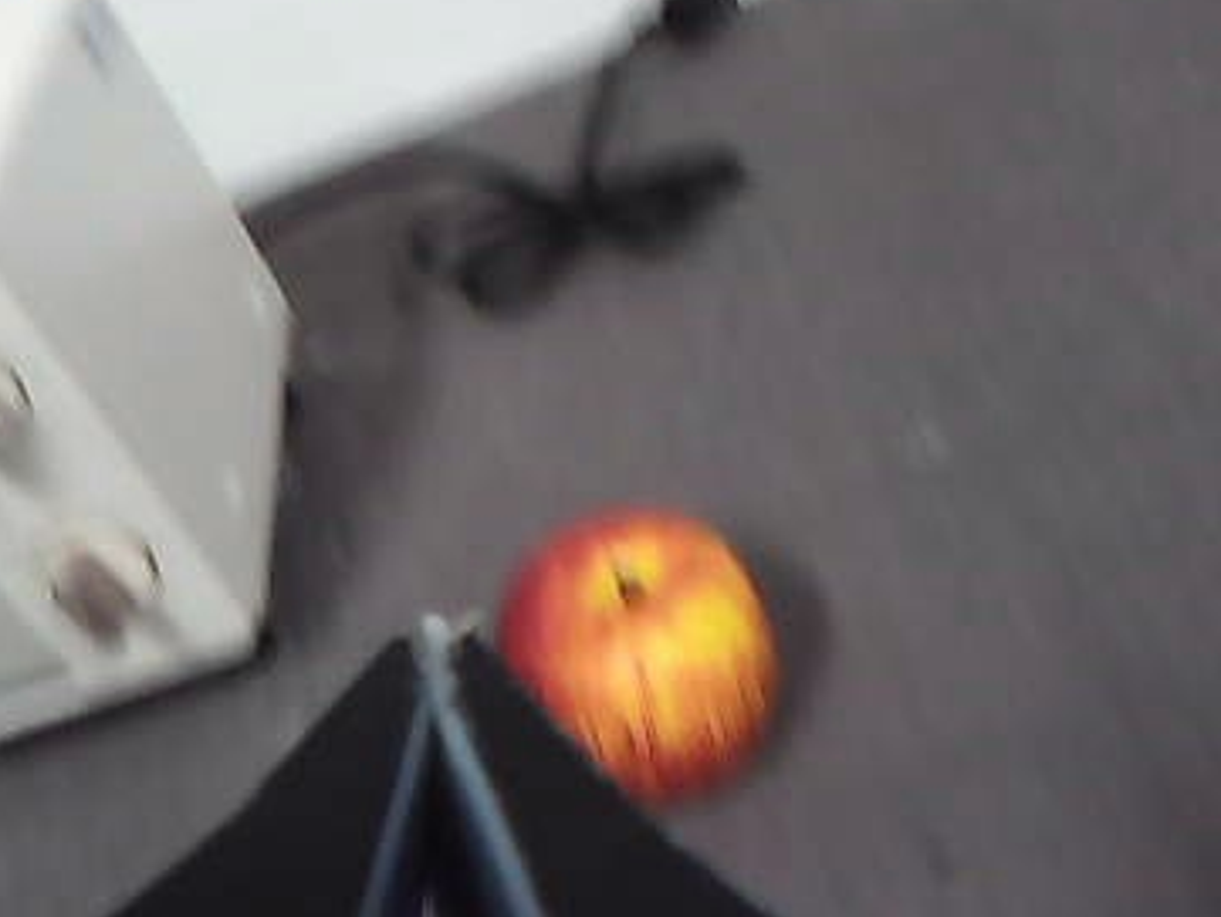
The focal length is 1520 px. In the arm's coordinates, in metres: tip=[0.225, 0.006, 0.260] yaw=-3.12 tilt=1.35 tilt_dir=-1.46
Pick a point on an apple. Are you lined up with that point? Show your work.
Apple: pixel (644, 644)
Spot straight below the gripper: below the image
Gap right in the image ≈ -0.014 m
Gap up in the image ≈ 0.183 m
Image right, in the arm's axes = (cos(yaw), sin(yaw)) = (cos(-3.12), sin(-3.12)) = (-1.000, -0.022)
Image up, in the arm's axes = (-sin(yaw), cos(yaw)) = (0.022, -1.000)
Move = gap right · image right + gap up · image up = -0.014 · (-1.000, -0.022) + 0.183 · (0.022, -1.000) = (0.018, -0.183) m
New position = tip + move = (0.225, 0.006) + (0.018, -0.183) = (0.243, -0.177) m
Length of the move = √(0.018² + (-0.183)²) = 0.184 m
Lined up (within 0.02 m)? 0.184 ≥ 0.02, so no
